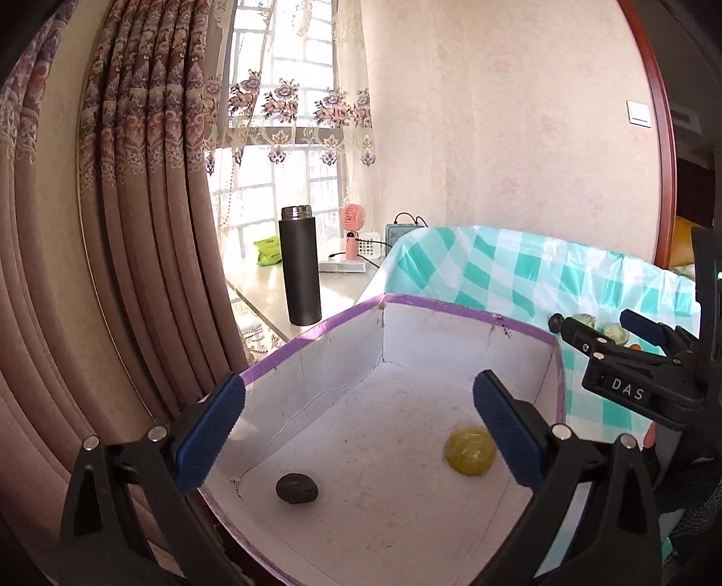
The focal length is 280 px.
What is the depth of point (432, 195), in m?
0.951
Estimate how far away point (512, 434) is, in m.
0.071
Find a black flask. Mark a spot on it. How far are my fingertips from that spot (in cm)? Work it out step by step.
Where the fingertips would meet: pixel (359, 369), depth: about 13.1 cm
Black flask: pixel (297, 224), depth: about 44.6 cm
Ahead = object depth - fingertip depth = 44.6 - 13.1 = 31.5 cm
Right of the fingertips: about -10.5 cm
Down from the fingertips: about -15.5 cm
Distance = sqrt(ahead^2 + right^2 + down^2) = sqrt(31.5^2 + (-10.5)^2 + (-15.5)^2) = 36.6 cm
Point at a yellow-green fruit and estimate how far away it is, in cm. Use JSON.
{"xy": [469, 448], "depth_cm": 23.8}
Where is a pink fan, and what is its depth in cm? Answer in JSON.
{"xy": [352, 214], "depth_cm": 84.0}
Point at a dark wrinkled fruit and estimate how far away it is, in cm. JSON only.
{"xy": [297, 489], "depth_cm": 21.3}
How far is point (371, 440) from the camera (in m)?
0.293
